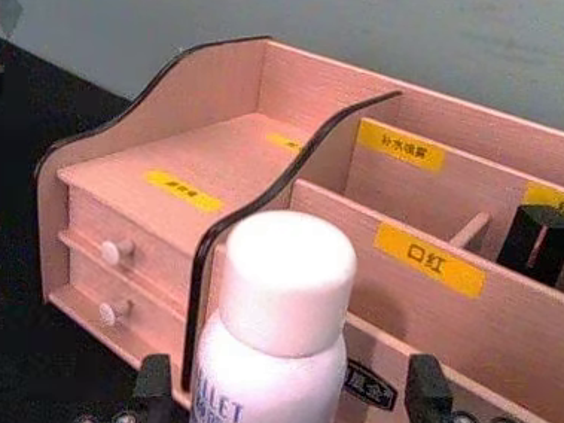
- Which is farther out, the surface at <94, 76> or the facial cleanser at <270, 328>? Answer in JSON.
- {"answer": "surface at <94, 76>"}
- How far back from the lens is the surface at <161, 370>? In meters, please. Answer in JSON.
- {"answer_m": 0.172}
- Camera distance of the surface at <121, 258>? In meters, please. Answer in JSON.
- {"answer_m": 0.285}
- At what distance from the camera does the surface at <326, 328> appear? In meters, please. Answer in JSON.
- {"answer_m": 0.155}
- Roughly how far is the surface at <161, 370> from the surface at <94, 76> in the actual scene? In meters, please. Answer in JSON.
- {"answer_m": 0.584}
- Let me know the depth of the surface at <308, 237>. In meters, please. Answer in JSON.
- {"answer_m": 0.159}
